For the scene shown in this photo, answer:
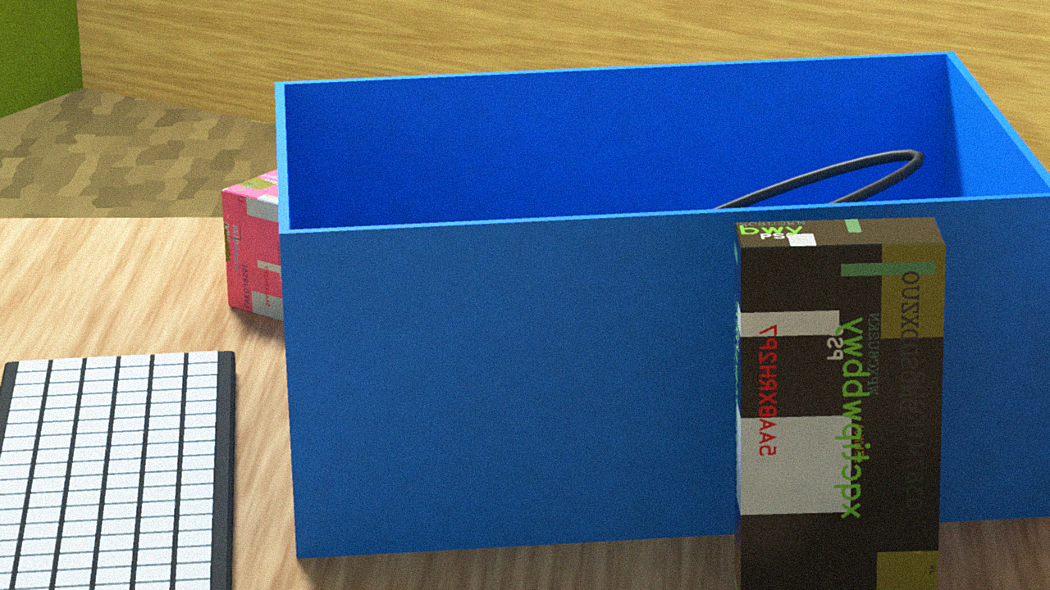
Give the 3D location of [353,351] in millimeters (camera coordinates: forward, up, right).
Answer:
(1520, -28, -83)

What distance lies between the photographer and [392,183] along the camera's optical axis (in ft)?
5.774

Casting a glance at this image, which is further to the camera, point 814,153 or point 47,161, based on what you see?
point 47,161

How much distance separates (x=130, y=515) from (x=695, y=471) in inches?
11.08

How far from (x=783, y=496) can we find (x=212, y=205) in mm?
3475

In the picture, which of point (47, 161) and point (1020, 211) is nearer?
point (1020, 211)

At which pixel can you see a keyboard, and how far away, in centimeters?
(118, 473), 161.8 centimeters

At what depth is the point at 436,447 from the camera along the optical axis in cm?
154.0

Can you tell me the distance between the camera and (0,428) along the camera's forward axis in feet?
5.532

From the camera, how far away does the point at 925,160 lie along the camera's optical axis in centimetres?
178.1

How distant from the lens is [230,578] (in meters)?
1.512

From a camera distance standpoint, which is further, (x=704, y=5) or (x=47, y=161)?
(x=47, y=161)

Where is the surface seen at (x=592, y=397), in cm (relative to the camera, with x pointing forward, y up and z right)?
(153.8, -5.0, 3.3)

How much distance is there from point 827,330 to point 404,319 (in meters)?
0.216

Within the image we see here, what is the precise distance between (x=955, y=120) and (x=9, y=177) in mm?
3446

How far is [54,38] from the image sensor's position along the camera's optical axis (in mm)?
5410

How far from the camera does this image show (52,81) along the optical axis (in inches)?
213.62

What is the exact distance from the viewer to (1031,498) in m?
1.576
